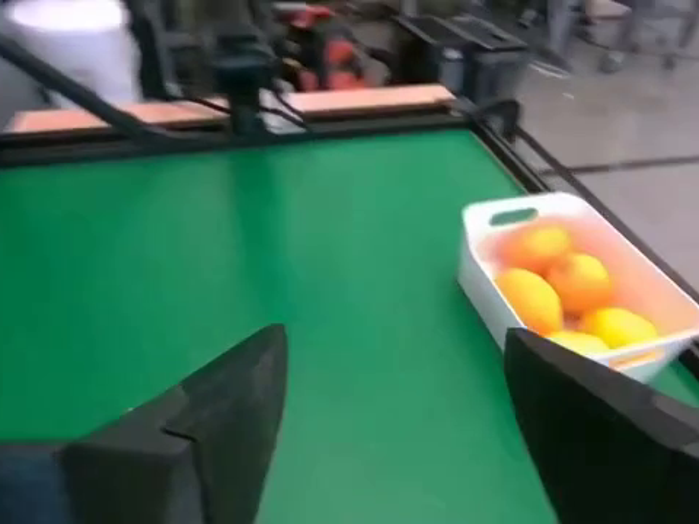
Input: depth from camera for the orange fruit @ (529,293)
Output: Roughly 420 mm.
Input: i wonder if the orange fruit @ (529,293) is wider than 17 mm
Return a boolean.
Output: true
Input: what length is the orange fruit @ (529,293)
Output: About 67 mm, I think.
